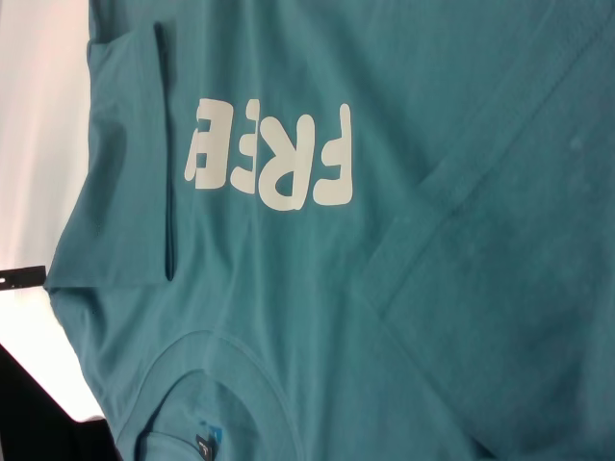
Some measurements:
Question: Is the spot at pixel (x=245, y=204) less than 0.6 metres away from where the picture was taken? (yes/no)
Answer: yes

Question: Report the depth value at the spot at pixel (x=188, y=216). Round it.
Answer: 0.38 metres

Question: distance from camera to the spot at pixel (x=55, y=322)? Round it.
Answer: 0.54 metres

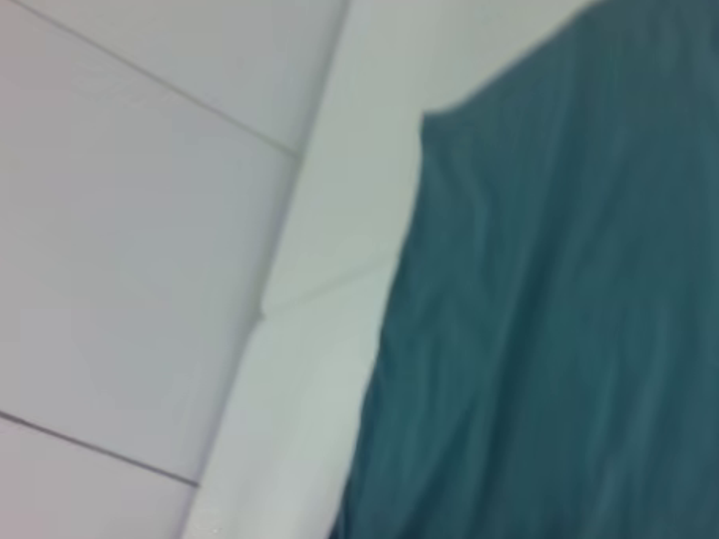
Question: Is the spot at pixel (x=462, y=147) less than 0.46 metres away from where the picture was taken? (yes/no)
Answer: no

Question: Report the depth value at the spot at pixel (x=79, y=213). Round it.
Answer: 0.98 metres

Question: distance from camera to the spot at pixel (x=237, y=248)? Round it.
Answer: 1.05 metres

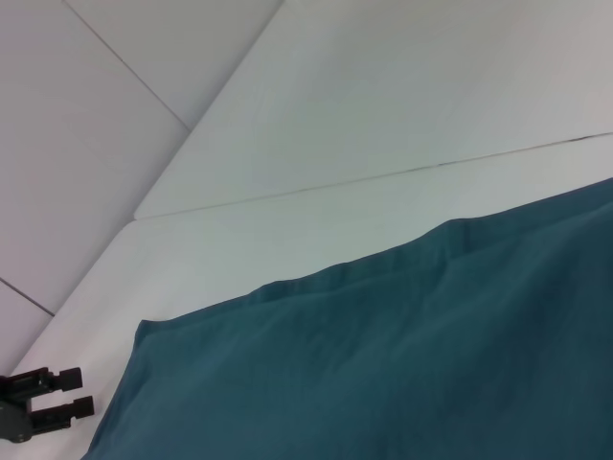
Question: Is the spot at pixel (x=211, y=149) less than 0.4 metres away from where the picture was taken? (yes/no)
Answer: no

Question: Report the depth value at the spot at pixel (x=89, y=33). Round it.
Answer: 0.94 metres

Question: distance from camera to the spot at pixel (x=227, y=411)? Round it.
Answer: 0.43 metres

